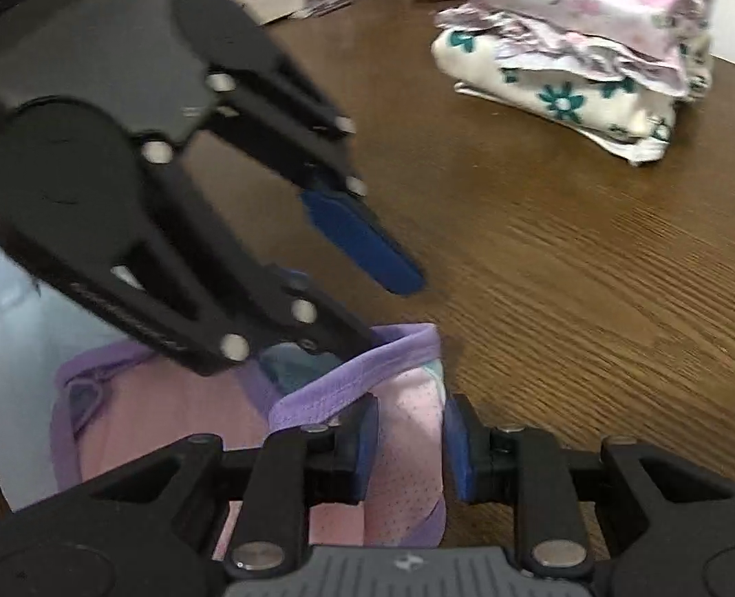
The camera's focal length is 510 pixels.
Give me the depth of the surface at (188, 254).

Around 13.1 centimeters

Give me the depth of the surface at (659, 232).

Around 22.9 centimeters

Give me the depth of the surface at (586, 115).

Around 27.6 centimeters

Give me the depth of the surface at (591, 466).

Around 8.6 centimeters

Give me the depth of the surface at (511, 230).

Around 24.8 centimeters

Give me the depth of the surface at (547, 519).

Around 6.3 centimeters

